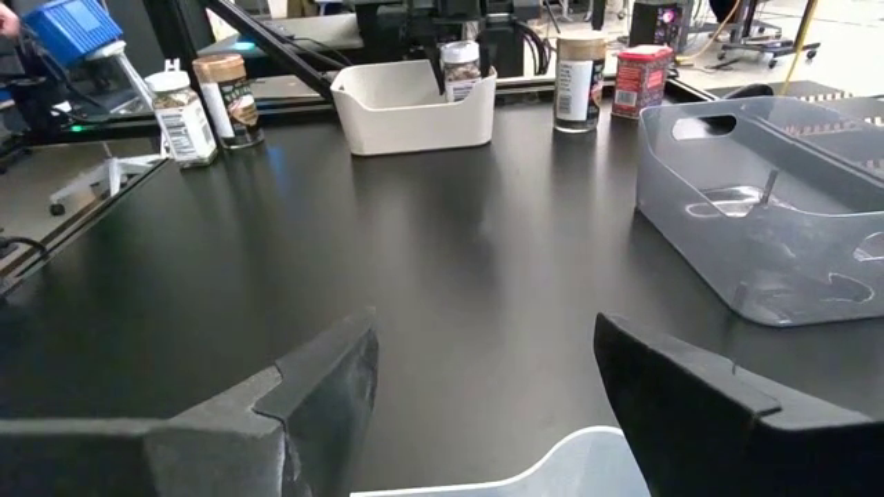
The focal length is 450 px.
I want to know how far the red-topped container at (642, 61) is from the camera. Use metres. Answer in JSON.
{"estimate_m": 0.580}
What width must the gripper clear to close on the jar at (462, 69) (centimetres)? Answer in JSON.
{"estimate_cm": 4.2}
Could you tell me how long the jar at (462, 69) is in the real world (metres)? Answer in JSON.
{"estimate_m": 0.059}
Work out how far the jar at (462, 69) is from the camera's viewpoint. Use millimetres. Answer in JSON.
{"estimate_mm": 514}
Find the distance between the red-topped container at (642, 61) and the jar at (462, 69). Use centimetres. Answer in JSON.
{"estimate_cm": 25.0}
